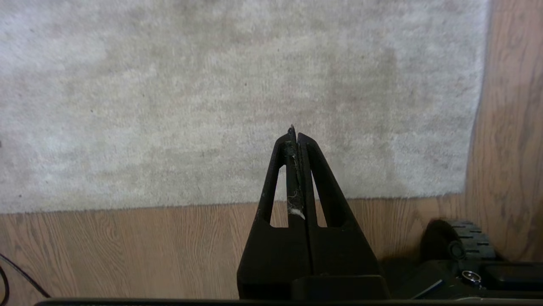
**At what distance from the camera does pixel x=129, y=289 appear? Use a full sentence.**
Pixel x=129, y=289 is at a depth of 67 centimetres.

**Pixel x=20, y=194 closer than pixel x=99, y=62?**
no

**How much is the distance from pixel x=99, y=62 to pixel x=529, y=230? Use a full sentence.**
Measured in 3D, the distance from pixel x=99, y=62 to pixel x=529, y=230 is 94 centimetres.

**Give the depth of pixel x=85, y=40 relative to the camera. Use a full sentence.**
The camera is separated from pixel x=85, y=40 by 51 centimetres.

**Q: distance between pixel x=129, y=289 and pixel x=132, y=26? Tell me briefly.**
Straight-line distance, pixel x=129, y=289 to pixel x=132, y=26: 60 centimetres.

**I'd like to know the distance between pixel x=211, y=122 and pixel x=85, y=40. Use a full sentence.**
The actual distance between pixel x=211, y=122 and pixel x=85, y=40 is close to 28 centimetres.

